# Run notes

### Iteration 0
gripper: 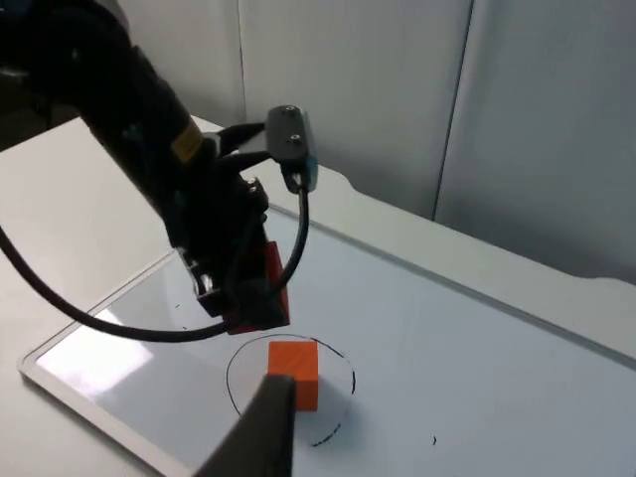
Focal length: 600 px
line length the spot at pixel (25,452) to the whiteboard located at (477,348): 46.7 cm
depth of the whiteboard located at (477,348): 67.0 cm
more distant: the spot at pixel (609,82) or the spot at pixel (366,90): The spot at pixel (366,90)
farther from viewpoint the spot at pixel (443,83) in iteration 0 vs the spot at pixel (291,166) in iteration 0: The spot at pixel (443,83) in iteration 0

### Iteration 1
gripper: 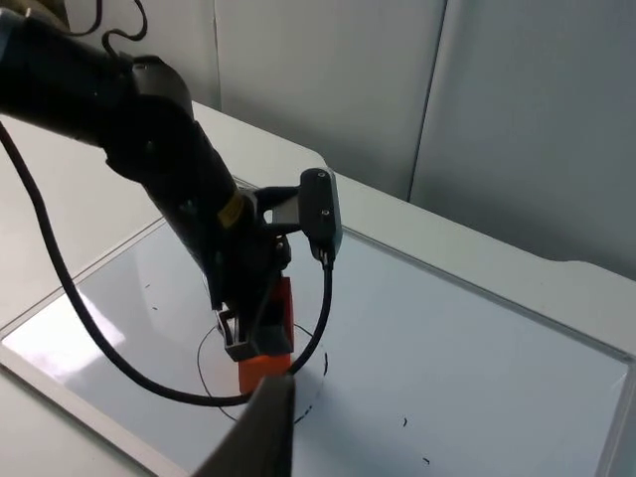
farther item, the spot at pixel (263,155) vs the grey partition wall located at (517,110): The spot at pixel (263,155)
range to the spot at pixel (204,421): 57.2 cm
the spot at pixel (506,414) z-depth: 59.5 cm
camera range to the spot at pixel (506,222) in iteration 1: 85.8 cm
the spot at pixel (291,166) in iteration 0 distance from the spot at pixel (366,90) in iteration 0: 54.1 cm
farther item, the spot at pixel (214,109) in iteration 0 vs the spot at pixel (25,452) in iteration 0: The spot at pixel (214,109) in iteration 0
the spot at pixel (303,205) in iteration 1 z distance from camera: 44.9 cm
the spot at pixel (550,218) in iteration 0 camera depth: 82.0 cm
